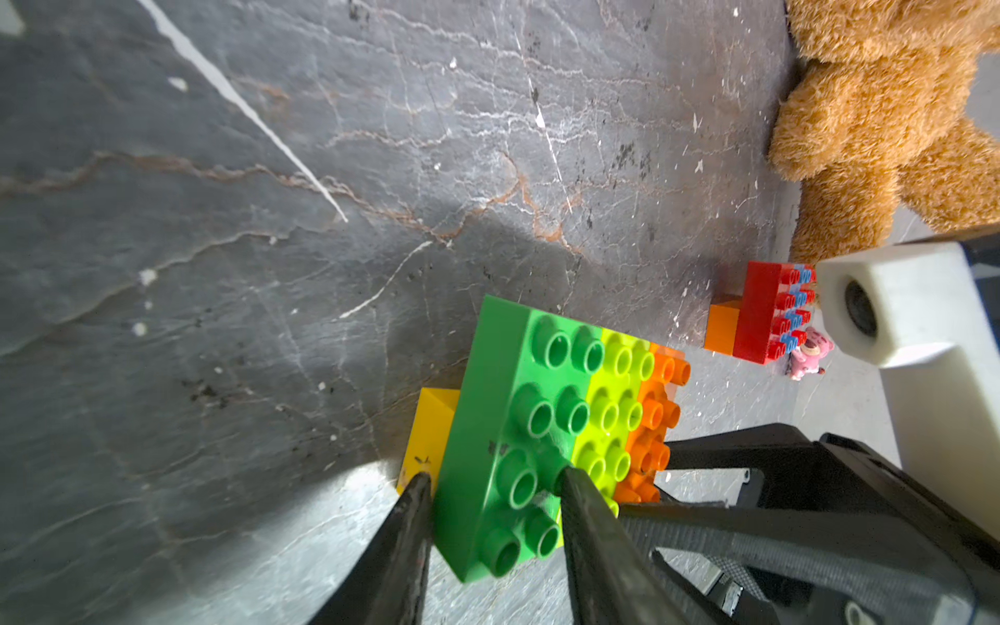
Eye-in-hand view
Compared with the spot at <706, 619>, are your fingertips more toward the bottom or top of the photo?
Top.
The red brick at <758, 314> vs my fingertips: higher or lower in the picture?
Higher.
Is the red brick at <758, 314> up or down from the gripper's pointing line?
Down.
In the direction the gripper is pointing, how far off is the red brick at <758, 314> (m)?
0.141 m.
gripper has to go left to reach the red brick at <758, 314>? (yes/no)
No.
